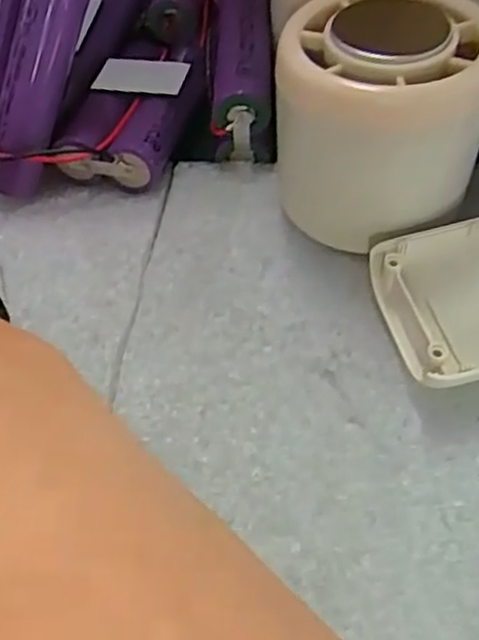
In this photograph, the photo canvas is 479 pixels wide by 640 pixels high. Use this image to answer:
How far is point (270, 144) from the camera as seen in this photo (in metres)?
0.232

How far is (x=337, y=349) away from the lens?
197 mm

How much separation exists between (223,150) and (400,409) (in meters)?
0.103

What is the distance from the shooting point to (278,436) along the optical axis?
184 mm

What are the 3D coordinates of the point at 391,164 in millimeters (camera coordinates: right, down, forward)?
(38, -39, 182)

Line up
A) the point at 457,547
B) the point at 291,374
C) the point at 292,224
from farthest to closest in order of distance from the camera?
the point at 292,224
the point at 291,374
the point at 457,547

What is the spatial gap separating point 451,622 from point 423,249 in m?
0.091

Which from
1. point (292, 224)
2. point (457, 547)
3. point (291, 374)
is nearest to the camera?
point (457, 547)

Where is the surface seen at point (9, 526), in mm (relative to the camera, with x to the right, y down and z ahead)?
(-32, 29, 102)

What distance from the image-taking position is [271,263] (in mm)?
214

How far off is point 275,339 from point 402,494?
0.169ft

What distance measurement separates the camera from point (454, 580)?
0.165m

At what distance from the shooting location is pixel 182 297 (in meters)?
0.208

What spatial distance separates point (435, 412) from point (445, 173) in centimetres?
6.0

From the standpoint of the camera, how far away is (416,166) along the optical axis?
183mm

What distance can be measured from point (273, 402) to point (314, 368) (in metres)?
0.015

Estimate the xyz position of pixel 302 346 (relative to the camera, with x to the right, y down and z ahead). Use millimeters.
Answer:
(17, 7, 197)

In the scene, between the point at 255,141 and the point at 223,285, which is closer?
the point at 223,285

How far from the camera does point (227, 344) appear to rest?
199 millimetres

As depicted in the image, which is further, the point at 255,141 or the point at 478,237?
the point at 255,141

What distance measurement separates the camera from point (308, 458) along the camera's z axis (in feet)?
0.592

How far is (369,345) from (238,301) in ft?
0.126

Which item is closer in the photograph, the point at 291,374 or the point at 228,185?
the point at 291,374
